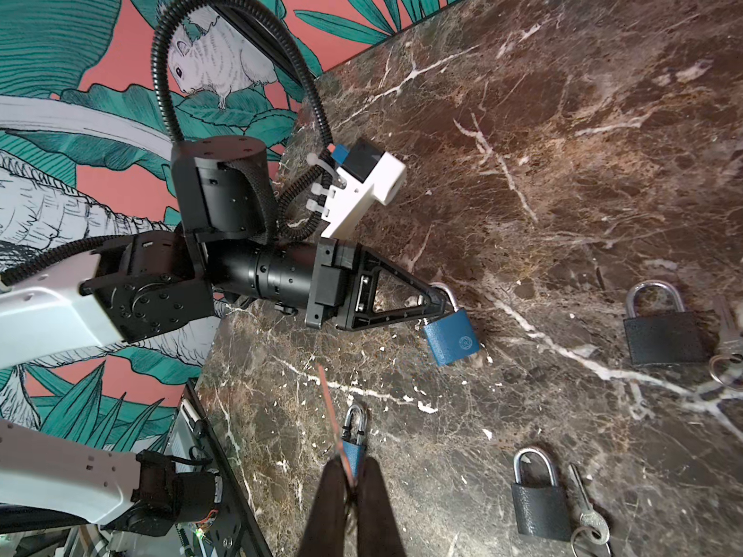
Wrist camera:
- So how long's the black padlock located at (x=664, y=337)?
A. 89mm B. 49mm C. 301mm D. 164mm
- B.
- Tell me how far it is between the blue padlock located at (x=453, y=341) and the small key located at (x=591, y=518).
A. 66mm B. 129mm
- B.
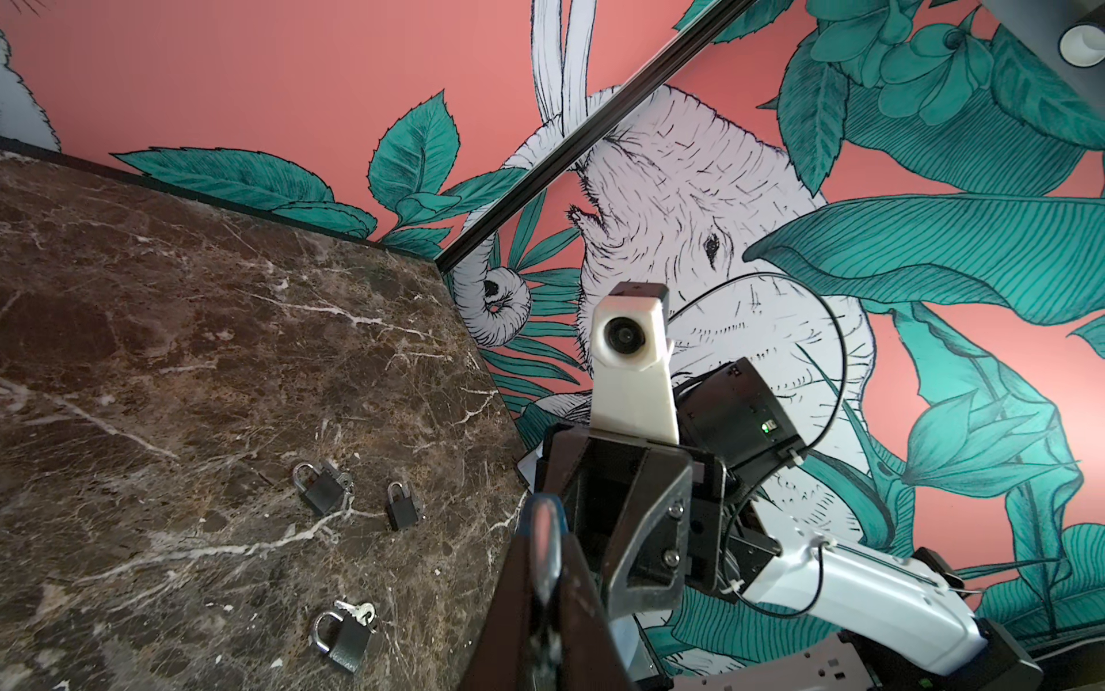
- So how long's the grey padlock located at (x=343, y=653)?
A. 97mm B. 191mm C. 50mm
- C.
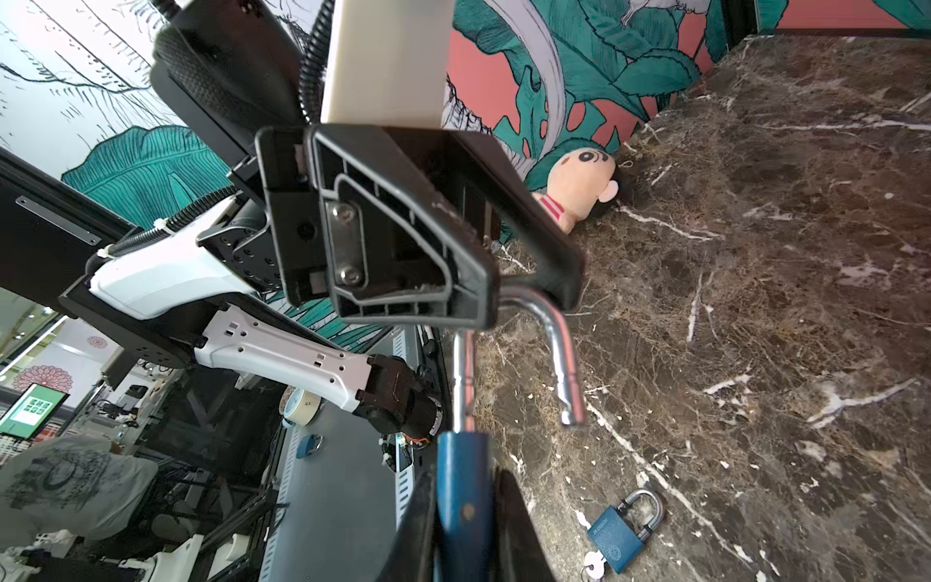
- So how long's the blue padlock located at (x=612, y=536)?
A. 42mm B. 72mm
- B.
